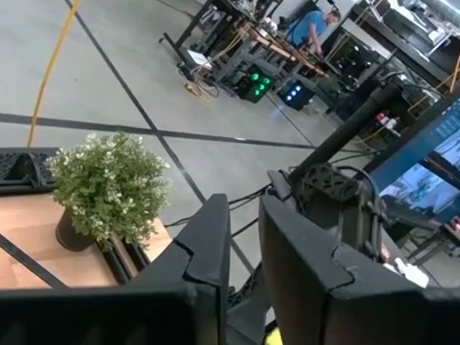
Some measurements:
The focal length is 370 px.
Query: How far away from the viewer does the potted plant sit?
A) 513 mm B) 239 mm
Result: A) 513 mm
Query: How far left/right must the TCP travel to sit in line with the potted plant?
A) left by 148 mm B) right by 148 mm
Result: A) left by 148 mm
